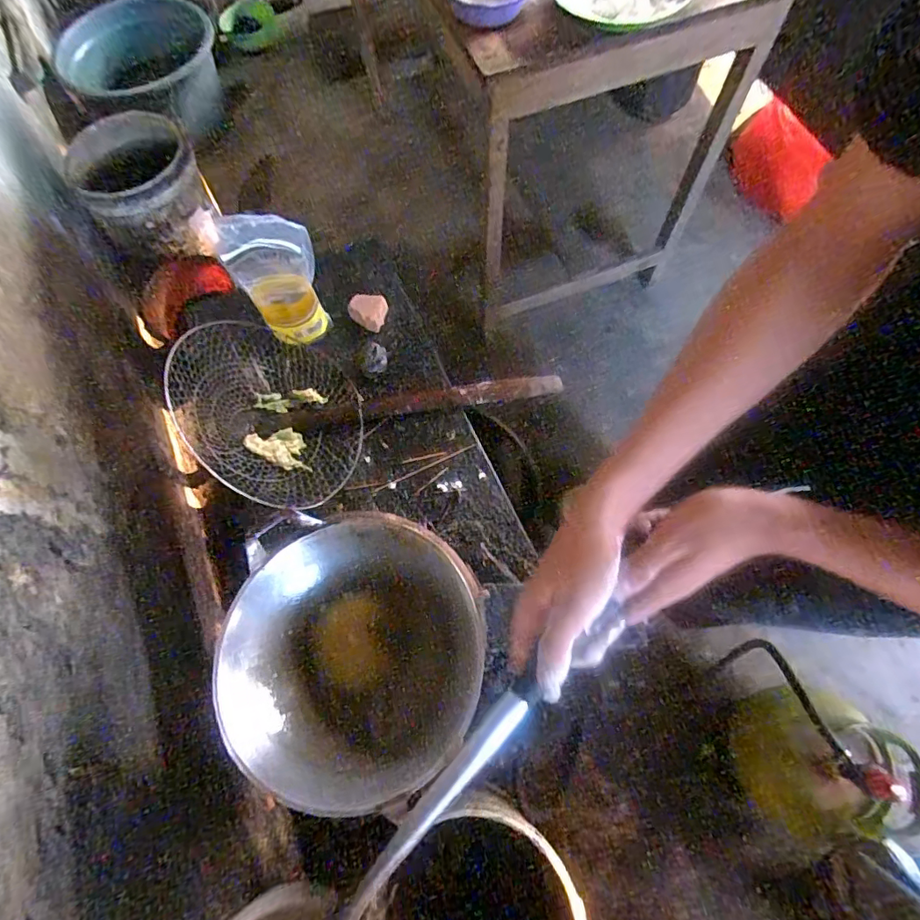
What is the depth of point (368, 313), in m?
0.927
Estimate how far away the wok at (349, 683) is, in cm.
58.3
